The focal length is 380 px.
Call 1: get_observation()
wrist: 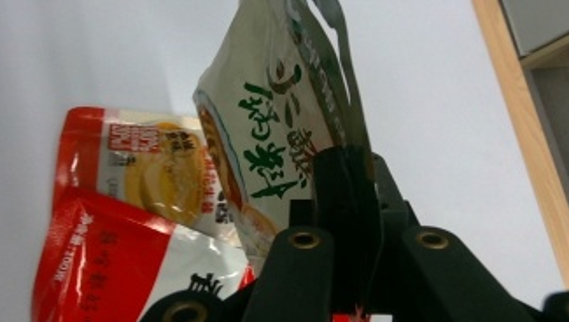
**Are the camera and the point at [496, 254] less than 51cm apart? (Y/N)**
Y

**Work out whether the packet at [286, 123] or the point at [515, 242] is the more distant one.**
point at [515, 242]

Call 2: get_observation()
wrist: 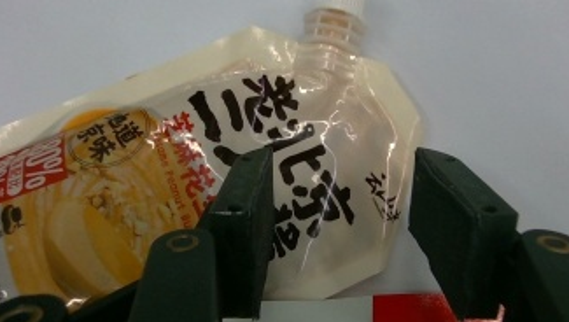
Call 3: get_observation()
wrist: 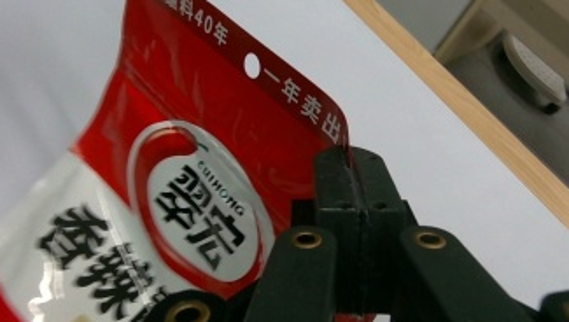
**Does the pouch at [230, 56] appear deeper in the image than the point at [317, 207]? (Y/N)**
Y

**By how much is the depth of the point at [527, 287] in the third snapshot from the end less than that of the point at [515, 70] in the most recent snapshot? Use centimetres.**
132.9

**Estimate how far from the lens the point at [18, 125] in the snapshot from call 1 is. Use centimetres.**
24.3

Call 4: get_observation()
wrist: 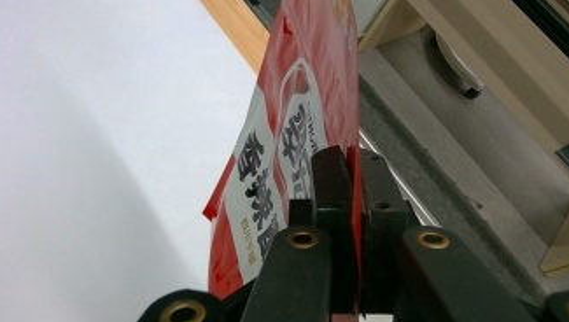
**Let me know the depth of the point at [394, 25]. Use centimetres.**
161.3

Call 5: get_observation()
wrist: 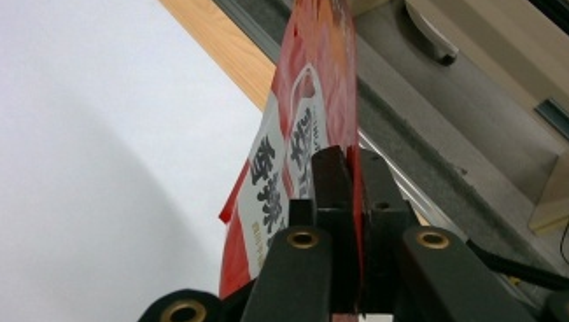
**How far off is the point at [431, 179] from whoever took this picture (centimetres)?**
135.3

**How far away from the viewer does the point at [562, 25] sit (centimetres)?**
74.7

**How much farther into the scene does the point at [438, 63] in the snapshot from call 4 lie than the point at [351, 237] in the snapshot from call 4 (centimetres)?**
173.5

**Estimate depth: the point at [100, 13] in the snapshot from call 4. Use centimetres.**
46.9

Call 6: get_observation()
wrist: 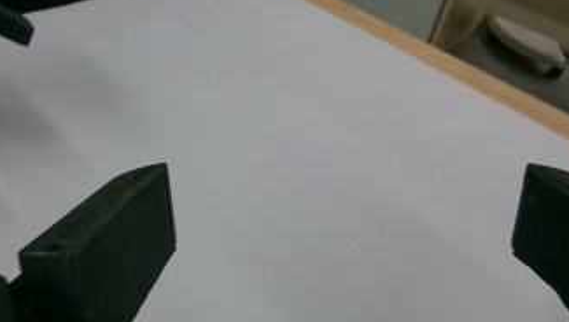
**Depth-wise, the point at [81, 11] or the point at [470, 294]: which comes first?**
point at [470, 294]

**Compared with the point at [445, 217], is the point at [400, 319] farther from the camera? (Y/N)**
N

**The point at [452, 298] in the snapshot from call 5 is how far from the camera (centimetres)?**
5.4

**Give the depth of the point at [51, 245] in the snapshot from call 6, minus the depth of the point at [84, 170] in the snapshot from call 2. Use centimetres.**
-5.2

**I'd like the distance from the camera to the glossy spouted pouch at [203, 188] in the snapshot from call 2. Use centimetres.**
11.3

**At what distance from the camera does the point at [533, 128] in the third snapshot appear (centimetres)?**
149.0

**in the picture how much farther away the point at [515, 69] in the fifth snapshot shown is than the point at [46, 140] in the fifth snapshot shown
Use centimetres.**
80.5

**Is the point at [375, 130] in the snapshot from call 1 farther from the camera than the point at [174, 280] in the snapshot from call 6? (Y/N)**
Y

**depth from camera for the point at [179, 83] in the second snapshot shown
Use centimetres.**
13.2

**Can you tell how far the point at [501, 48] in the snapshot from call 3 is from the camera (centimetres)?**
174.6

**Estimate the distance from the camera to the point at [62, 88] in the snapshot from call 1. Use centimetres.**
25.6

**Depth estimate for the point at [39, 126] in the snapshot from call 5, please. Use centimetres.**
36.0

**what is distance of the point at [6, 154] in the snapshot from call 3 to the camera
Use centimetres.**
23.6

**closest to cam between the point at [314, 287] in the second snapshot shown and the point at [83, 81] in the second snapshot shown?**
point at [314, 287] in the second snapshot shown

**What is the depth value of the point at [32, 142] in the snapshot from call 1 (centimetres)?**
24.3

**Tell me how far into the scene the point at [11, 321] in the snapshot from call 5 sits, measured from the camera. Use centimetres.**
28.3

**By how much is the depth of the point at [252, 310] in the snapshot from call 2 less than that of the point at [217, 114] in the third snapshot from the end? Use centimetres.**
38.3

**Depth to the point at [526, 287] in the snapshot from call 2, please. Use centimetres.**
5.9

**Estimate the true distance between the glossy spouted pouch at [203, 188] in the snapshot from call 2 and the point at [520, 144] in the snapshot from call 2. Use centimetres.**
10.7

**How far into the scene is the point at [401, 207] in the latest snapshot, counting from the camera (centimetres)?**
31.3

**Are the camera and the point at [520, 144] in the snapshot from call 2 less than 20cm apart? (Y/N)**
Y

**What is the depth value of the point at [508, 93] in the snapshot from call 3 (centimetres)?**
158.9

